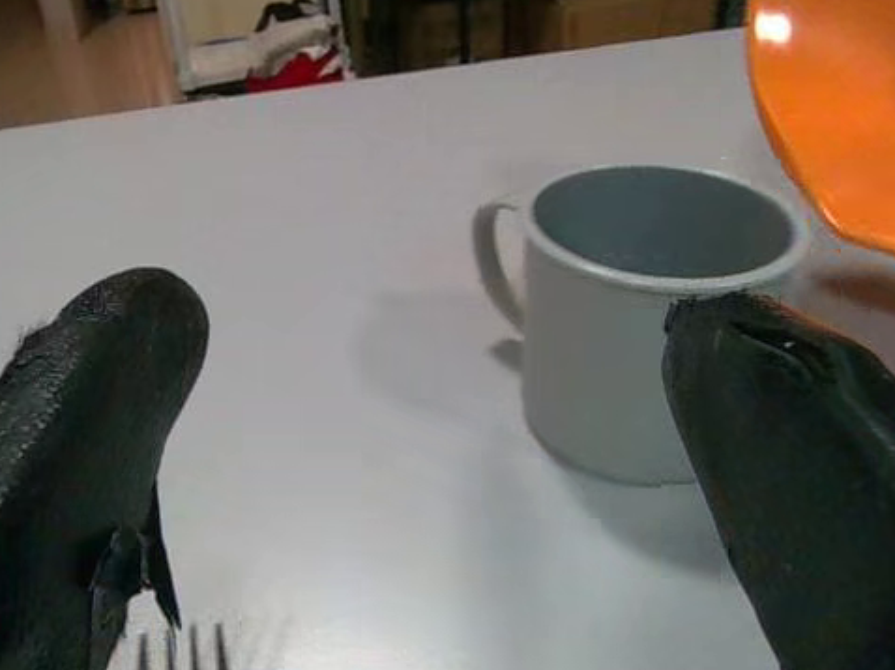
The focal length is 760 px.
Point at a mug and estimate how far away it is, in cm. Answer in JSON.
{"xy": [643, 305], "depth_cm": 20.3}
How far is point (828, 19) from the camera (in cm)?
31.8
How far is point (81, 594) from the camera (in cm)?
6.5
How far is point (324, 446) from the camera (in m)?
0.27
